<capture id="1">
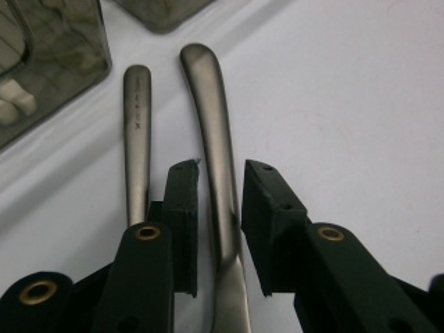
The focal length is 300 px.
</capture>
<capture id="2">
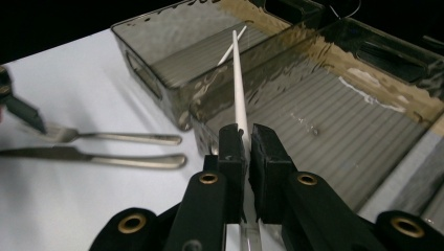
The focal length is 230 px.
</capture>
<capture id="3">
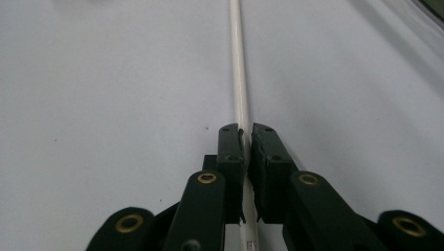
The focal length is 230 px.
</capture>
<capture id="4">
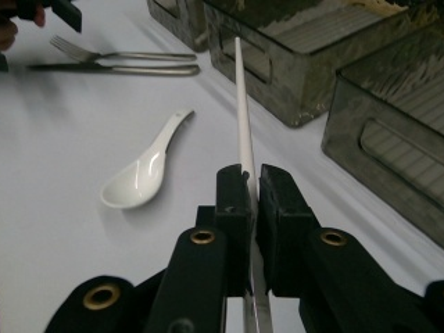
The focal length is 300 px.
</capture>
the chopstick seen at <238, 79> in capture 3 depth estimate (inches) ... 4.8
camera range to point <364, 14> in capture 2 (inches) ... 14.5
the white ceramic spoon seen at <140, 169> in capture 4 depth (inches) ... 10.5
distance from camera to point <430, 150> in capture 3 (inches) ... 4.2
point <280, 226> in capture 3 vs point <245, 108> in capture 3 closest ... point <280, 226> in capture 3
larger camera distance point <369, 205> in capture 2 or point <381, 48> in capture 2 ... point <381, 48> in capture 2
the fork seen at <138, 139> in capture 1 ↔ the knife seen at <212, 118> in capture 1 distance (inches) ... 1.4
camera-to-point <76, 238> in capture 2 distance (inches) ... 8.4
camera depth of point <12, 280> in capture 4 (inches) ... 8.3
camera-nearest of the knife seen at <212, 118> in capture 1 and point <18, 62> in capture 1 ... point <18, 62> in capture 1
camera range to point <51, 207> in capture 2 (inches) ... 9.1
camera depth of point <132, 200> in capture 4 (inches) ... 9.6
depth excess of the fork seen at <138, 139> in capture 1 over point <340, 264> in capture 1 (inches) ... 2.6
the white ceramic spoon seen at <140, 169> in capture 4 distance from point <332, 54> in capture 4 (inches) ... 7.3
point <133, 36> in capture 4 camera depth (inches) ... 16.9
